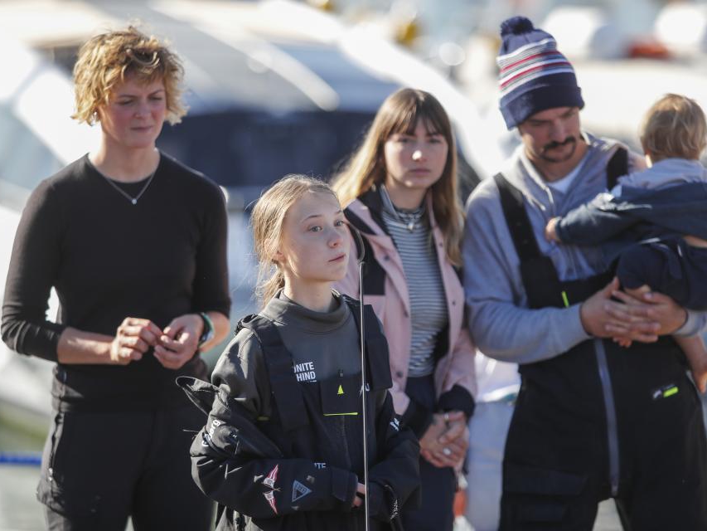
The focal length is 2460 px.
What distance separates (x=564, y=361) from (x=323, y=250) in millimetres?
1581

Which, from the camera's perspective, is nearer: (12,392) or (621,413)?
(621,413)

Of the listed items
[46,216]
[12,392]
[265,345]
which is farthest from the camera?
[12,392]

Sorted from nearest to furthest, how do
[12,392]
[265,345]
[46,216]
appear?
[265,345], [46,216], [12,392]

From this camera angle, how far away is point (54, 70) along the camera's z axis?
59.1 feet

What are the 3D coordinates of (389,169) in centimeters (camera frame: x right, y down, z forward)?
(11, -31, 785)

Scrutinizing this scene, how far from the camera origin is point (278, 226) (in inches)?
242

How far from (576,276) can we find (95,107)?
5.11 ft

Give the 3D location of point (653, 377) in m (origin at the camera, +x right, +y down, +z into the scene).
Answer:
(0.89, 0.33, 7.29)

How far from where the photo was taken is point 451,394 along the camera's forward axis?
7.86 m

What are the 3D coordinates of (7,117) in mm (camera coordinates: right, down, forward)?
(-2600, -1113, 18465)

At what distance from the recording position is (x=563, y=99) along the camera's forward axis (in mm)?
7521

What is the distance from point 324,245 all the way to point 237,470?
2.12 ft

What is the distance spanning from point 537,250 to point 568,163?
13.9 inches

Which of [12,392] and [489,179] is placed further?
[12,392]

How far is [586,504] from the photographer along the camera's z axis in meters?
7.28

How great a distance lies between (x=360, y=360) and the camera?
20.1 feet

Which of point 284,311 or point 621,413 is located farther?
point 621,413

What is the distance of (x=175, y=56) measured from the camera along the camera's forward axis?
7.46m

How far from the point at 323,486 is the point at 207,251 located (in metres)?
1.97

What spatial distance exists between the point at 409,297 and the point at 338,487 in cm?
204

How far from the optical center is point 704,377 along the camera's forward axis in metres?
7.62

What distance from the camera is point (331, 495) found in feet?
18.7
